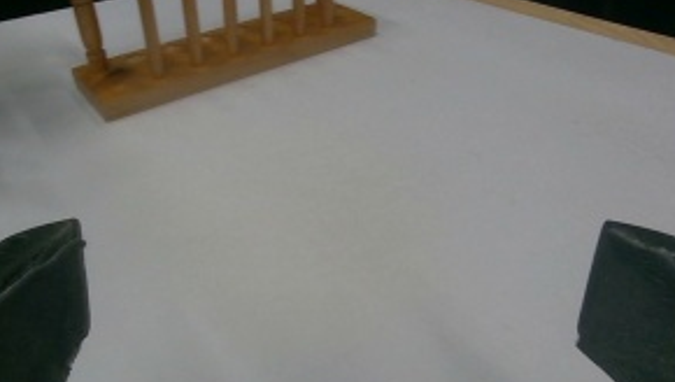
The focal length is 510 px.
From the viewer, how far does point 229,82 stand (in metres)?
0.369

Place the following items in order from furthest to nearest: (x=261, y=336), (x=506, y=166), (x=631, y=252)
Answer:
(x=506, y=166) → (x=261, y=336) → (x=631, y=252)

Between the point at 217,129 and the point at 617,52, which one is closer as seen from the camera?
the point at 217,129

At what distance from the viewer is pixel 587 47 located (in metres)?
0.429

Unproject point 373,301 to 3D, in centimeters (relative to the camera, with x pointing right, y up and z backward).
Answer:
(1.4, -4.6, -21.0)

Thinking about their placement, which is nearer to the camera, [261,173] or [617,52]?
[261,173]

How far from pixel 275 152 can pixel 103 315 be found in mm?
138

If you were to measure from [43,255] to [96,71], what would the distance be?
0.314 m

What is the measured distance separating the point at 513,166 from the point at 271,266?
151 millimetres

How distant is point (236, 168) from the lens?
0.282 m

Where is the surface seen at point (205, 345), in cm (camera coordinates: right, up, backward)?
(-5.0, -5.9, -18.8)

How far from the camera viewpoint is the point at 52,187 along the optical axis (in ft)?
0.864

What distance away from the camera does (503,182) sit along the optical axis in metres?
0.279

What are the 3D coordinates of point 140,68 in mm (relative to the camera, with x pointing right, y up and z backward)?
(-141, 88, -352)

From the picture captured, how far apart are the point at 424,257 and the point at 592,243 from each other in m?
0.078

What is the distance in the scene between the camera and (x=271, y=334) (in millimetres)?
194

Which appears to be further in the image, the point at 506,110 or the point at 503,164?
the point at 506,110

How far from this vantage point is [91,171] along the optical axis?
27.6cm

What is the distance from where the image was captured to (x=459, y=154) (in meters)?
0.300

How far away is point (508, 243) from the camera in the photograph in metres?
0.242

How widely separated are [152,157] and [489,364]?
210 millimetres

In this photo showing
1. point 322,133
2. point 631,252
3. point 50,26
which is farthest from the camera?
point 50,26

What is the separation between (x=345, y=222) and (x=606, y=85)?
0.783ft
